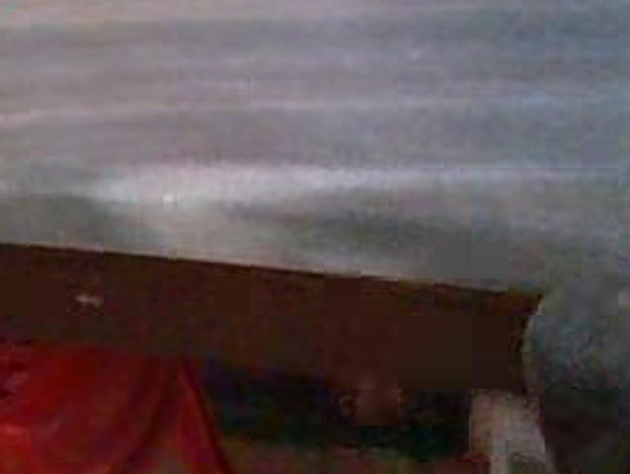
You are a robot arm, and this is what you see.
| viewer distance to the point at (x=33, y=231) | 16.7 cm |
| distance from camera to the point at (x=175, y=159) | 16.5 cm |
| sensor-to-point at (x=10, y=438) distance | 44.3 cm |
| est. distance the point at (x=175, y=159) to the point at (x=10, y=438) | 32.4 cm |
